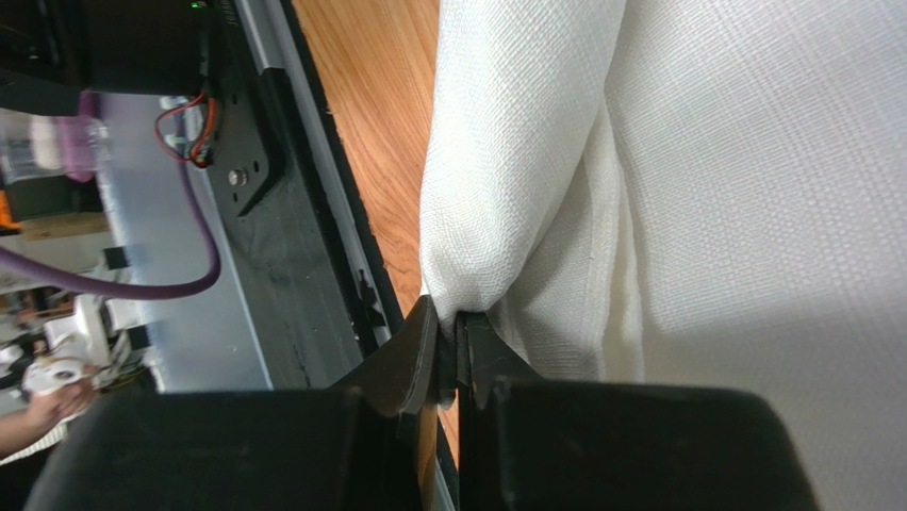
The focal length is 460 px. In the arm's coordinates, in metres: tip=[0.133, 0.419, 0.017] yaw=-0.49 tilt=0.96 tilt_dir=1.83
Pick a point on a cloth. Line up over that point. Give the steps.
Cloth: pixel (710, 122)
Going straight down, the gripper lands at: (470, 297)
Gap right in the image ≈ 0.069 m
Gap up in the image ≈ 0.056 m
Image right, in the arm's axes = (cos(yaw), sin(yaw)) = (cos(-0.49), sin(-0.49)) = (0.882, -0.471)
Image up, in the arm's axes = (-sin(yaw), cos(yaw)) = (0.471, 0.882)
Move = gap right × image right + gap up × image up = 0.069 × (0.882, -0.471) + 0.056 × (0.471, 0.882) = (0.087, 0.017) m
Target = tip + move = (0.133, 0.419) + (0.087, 0.017) = (0.220, 0.436) m
Distance to move = √(0.087² + 0.017²) = 0.089 m
Lined up before the move (within 0.02 m)? 0.089 ≥ 0.02, so no
